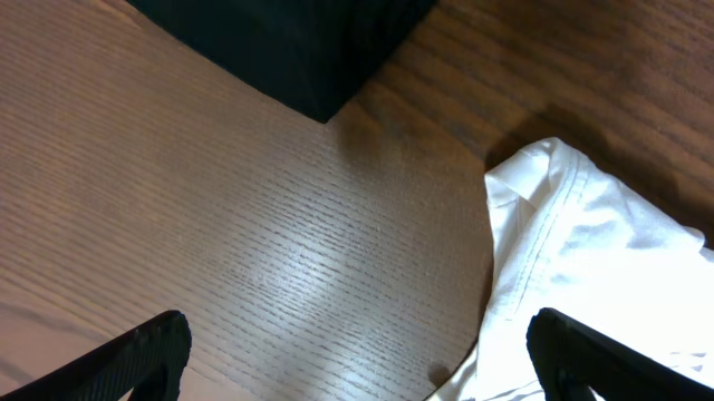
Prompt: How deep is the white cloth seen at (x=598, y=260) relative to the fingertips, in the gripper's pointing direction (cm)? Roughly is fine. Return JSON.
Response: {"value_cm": 8}

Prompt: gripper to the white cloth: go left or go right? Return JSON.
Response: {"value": "right"}

